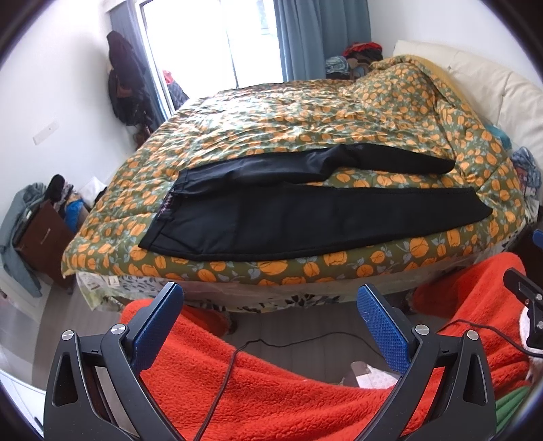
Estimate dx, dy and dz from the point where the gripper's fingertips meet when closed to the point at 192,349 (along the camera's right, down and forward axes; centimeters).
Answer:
(-10.1, 13.2, 10.1)

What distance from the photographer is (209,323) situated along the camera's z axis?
20.61 inches

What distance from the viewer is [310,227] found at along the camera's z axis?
0.42 metres

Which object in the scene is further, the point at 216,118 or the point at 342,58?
the point at 342,58

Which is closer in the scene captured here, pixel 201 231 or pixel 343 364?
pixel 201 231

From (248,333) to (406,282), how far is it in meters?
0.59

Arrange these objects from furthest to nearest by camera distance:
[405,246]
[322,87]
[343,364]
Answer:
[322,87] > [343,364] > [405,246]

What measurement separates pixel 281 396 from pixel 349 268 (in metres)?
0.27

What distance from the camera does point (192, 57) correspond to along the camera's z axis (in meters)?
2.10

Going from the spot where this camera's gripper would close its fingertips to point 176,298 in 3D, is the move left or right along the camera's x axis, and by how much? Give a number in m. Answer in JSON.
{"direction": "left", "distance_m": 0.048}

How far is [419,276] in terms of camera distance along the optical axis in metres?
0.43

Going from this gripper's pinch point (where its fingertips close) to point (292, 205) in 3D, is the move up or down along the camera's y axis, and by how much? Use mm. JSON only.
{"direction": "up", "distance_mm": 80}

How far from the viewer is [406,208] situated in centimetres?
41.3

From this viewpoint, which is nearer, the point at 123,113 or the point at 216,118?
the point at 216,118

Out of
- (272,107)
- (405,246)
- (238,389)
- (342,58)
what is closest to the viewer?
(238,389)

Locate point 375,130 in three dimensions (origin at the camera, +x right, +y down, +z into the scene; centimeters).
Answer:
(43.9, -39.1, 71.4)

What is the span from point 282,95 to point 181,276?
1303 millimetres

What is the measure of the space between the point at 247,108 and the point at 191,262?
1005 mm

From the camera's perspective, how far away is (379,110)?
862 mm

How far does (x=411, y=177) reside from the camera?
1.611ft

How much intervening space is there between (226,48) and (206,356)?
295.4 centimetres

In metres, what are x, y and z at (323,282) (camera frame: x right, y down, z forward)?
(0.111, 0.114, 0.400)

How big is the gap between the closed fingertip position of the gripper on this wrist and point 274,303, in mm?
418

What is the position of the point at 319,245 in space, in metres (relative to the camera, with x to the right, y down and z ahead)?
(0.098, 0.037, 0.388)

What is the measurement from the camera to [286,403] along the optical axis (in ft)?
0.55

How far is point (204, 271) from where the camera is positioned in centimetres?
39.6

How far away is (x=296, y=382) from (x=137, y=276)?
1.366ft
